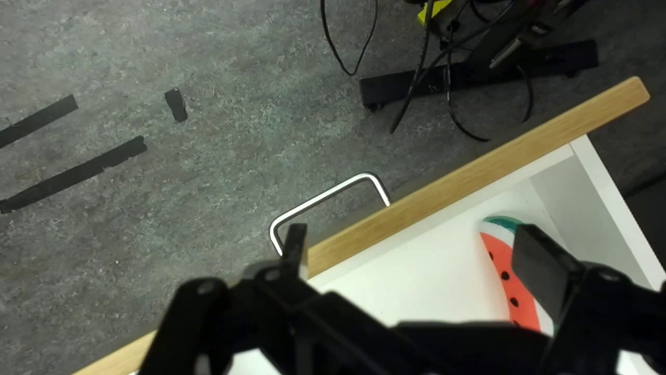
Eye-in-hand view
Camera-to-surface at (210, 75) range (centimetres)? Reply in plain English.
Maybe 111.0cm.
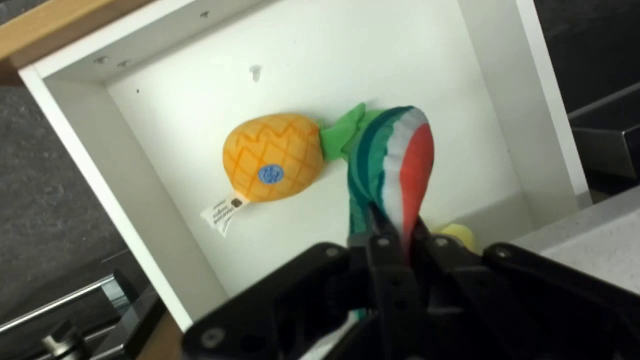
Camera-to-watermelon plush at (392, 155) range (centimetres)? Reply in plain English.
Maybe 15.4cm.
